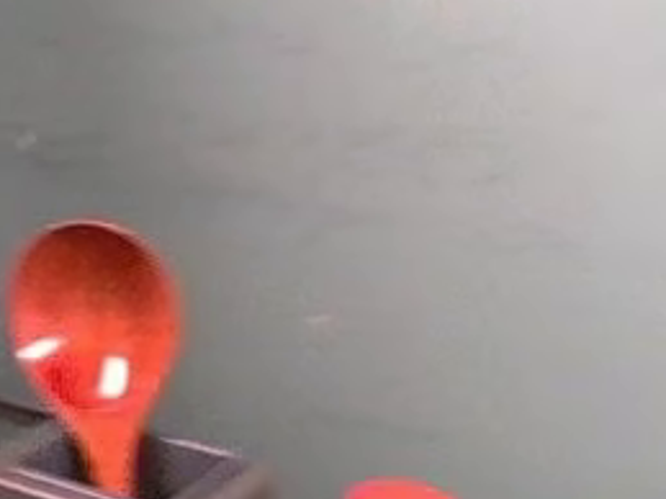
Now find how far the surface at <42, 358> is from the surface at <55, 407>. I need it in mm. I'd say 18 mm.
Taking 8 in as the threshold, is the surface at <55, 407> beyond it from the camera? Yes.
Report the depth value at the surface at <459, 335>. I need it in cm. Around 85.6 cm.
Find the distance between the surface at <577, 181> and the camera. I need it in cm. Roughly 79.8 cm.
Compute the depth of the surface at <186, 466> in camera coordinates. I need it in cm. Somewhere near 34.2 cm.
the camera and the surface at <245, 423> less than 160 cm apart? Yes.
